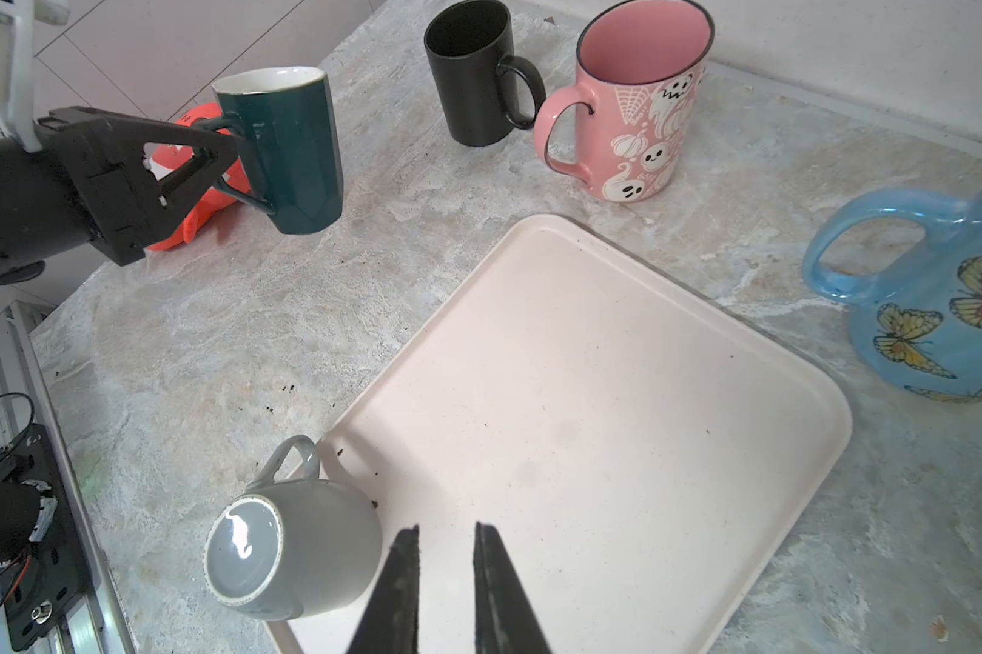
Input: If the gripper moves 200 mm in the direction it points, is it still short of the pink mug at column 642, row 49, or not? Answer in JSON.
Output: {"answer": true}
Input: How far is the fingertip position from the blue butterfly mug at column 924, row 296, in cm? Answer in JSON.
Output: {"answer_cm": 29.6}
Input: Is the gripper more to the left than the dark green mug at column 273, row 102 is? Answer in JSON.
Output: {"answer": false}
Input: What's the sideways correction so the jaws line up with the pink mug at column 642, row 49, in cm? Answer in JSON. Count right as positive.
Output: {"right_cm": 14.8}
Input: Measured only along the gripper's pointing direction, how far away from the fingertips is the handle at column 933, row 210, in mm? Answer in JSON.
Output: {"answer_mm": 150}
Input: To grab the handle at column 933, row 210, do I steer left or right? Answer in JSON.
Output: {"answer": "right"}
